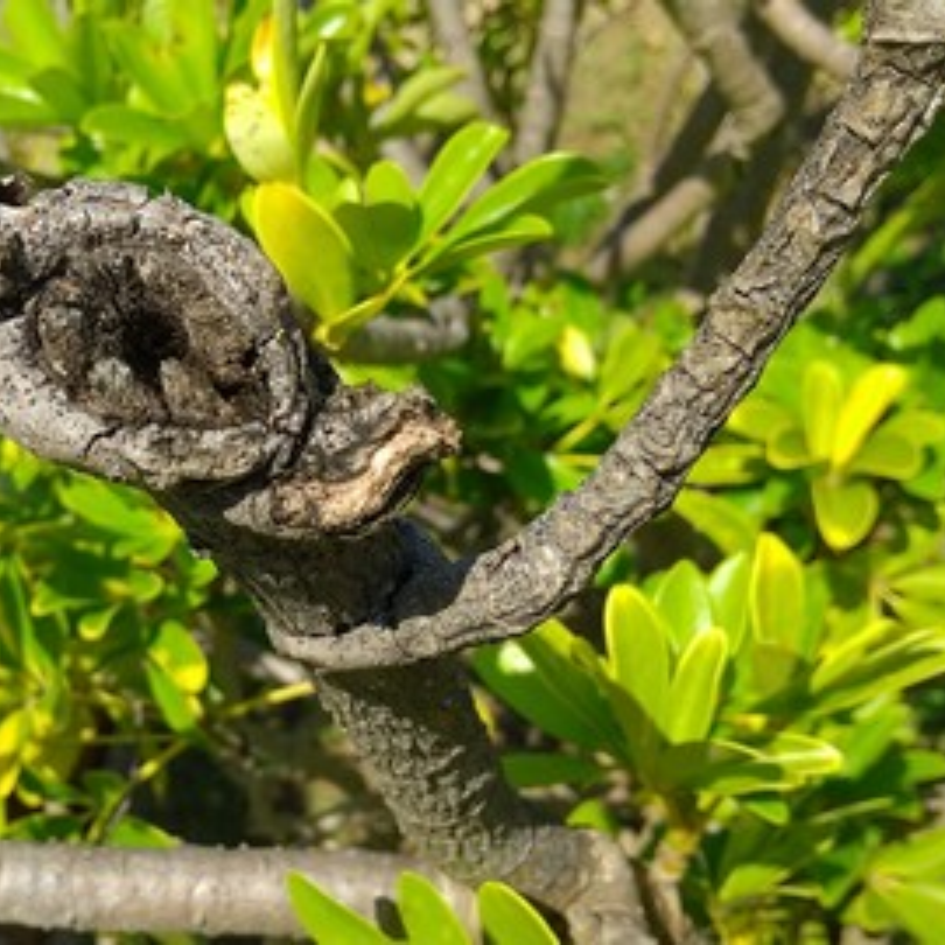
Hey, how wide's the knot on branch seen at (187, 369)? Tell me briefly. -> The knot on branch seen at (187, 369) measures 2.0 inches across.
Along whichever side is longest, how long is the knot on branch seen at (187, 369)? Use a full sentence. -> The longest visible dimension of the knot on branch seen at (187, 369) is 3.3 inches.
Give the depth of the knot on branch seen at (187, 369) relative to the camera. Use a full sentence. -> The depth at the knot on branch seen at (187, 369) is 16.9 inches.
